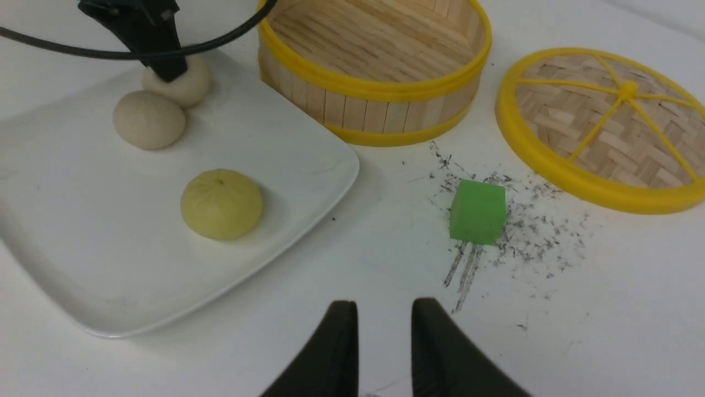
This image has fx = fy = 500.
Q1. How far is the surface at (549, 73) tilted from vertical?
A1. Approx. 75°.

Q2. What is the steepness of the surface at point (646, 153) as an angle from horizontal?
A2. Approx. 14°.

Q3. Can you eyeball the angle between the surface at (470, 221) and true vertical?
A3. Approx. 4°.

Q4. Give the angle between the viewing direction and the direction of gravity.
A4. Approx. 41°.

